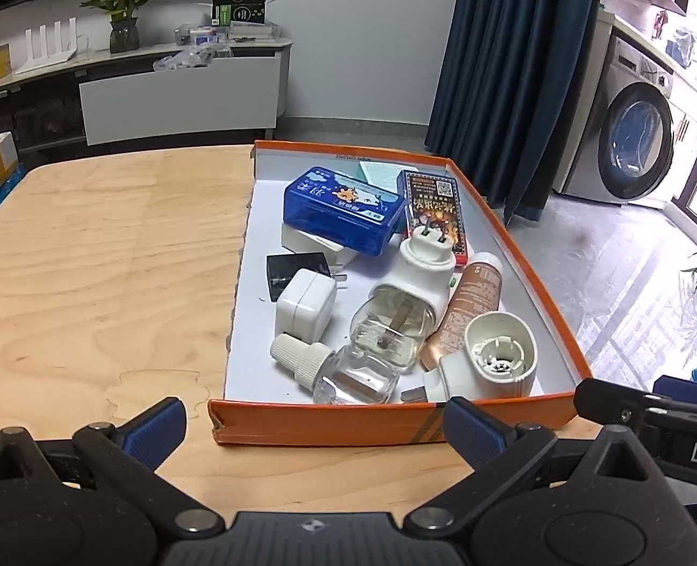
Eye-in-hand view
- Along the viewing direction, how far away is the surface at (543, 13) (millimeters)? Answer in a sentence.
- The z-distance from the camera to the surface at (543, 13) is 752 millimeters.
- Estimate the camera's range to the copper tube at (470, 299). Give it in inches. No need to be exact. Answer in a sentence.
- The copper tube at (470, 299) has a depth from the camera of 9 inches.
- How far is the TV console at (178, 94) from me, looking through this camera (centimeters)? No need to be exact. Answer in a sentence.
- Relative to the camera, the TV console at (178, 94) sits at a depth of 86 centimeters.
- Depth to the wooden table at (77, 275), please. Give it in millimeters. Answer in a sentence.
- From the viewpoint of this photo, the wooden table at (77, 275) is 245 millimeters away.
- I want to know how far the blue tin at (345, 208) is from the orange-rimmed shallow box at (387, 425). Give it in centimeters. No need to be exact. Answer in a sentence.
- The distance separating the blue tin at (345, 208) and the orange-rimmed shallow box at (387, 425) is roughly 14 centimeters.
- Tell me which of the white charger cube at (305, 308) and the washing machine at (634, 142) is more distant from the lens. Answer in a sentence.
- Comparing the washing machine at (634, 142) and the white charger cube at (305, 308), the more distant object is the washing machine.
